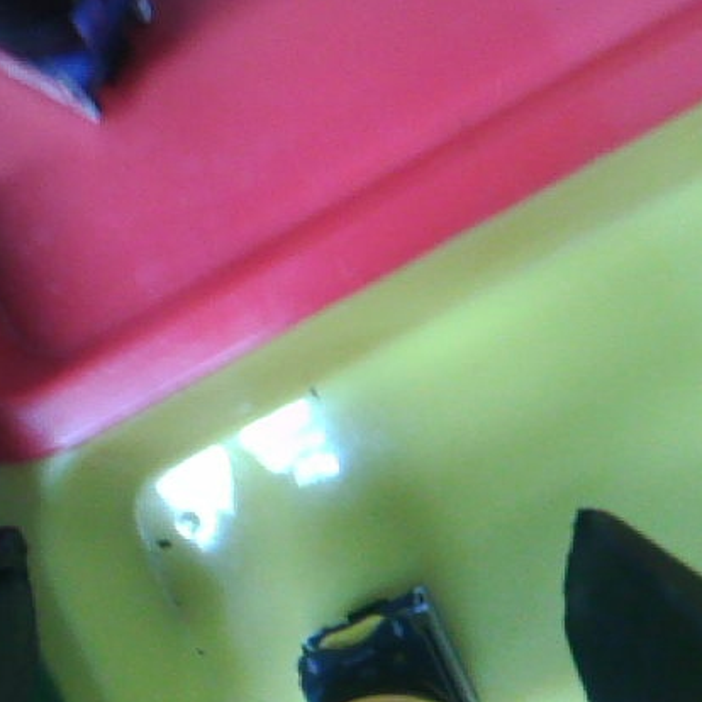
Tell me how much farther the gripper must advance to line up with the yellow plastic tray located at <624, 346>. Answer in centimetres.
roughly 9 cm
How distant is the red plastic tray located at <311, 122> from the gripper fingertips, in centimetres?
roughly 13 cm
My fingers vs the yellow plastic tray located at <624, 346>: how far apart, left to right, in centimetres?
right: 7 cm
